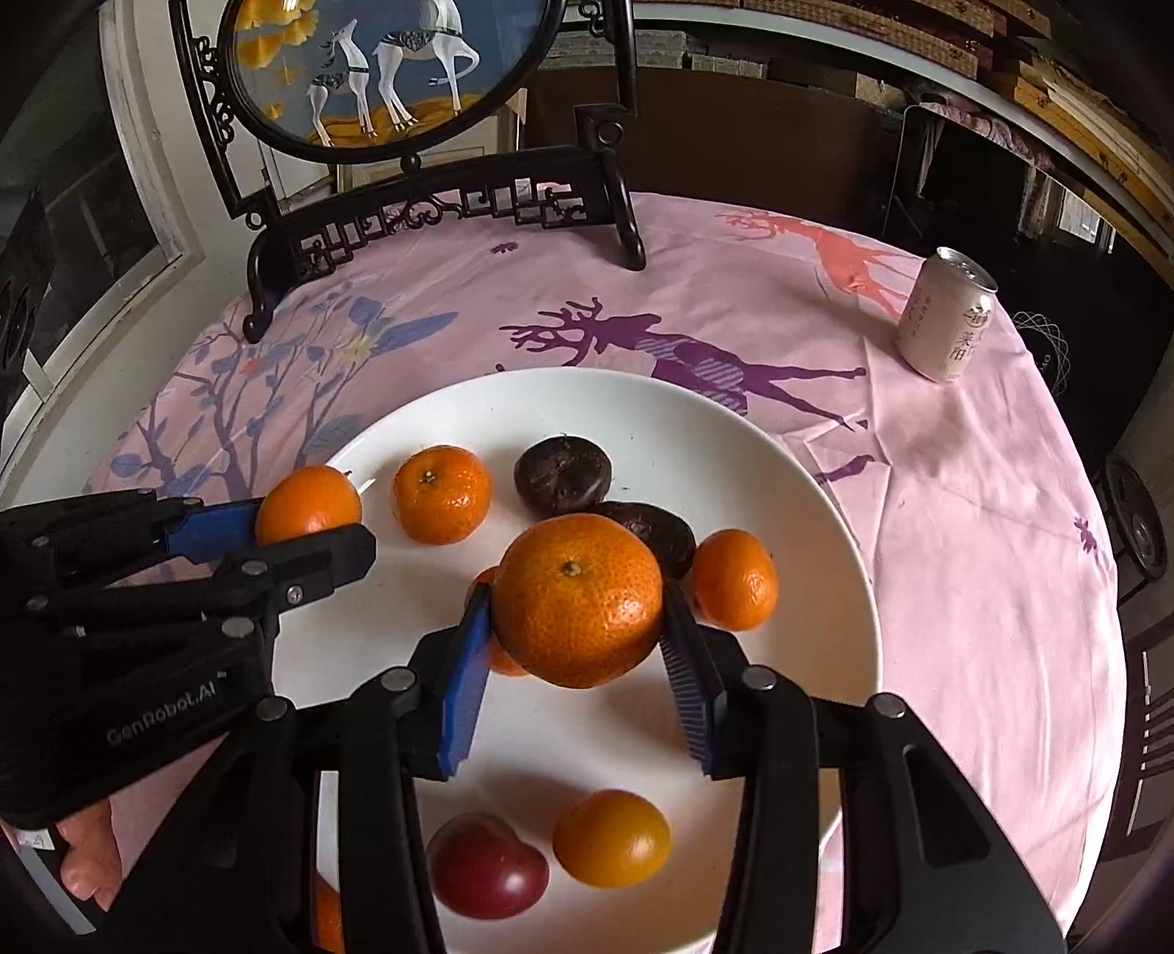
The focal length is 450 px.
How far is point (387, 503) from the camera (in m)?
0.204
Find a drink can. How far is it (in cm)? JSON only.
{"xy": [947, 316], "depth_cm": 21.4}
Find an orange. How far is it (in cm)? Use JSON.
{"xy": [577, 588], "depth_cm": 10.1}
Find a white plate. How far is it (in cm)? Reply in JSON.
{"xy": [687, 455], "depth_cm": 20.3}
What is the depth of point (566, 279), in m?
0.331
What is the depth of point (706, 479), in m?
0.199
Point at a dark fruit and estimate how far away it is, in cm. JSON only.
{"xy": [564, 475], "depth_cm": 19.0}
